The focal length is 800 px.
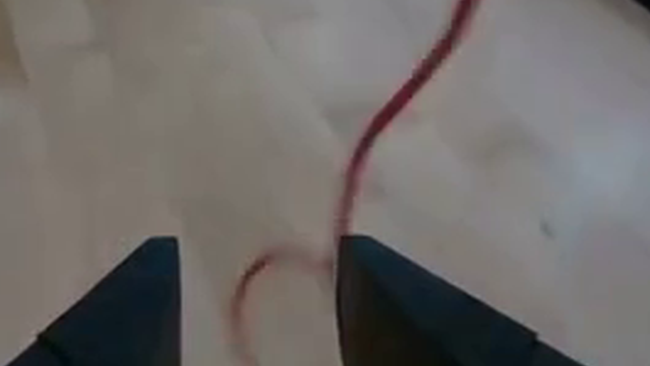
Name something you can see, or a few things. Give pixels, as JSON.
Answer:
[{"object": "cord", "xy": [447, 55]}]

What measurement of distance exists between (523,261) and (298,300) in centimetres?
9.1

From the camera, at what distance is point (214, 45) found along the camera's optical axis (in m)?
0.424

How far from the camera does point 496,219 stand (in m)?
0.347

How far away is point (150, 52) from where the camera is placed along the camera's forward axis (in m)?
0.416

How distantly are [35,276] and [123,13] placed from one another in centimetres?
19.6

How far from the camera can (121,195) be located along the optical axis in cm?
33.7

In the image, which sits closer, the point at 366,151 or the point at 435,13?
the point at 366,151

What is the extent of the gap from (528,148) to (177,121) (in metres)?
0.162

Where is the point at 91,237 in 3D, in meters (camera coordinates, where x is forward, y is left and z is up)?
(0.317, 0.095, -0.022)

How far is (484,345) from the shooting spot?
0.255 ft

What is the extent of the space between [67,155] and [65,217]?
0.040m

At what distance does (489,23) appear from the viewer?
1.508 feet

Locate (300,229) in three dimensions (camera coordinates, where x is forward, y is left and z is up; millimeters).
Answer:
(333, 11, -19)

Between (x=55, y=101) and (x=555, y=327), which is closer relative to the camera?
(x=555, y=327)

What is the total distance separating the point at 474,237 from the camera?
0.339 metres

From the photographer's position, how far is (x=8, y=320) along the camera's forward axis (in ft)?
0.931

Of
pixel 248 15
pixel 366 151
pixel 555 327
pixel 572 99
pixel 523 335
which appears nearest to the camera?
pixel 523 335
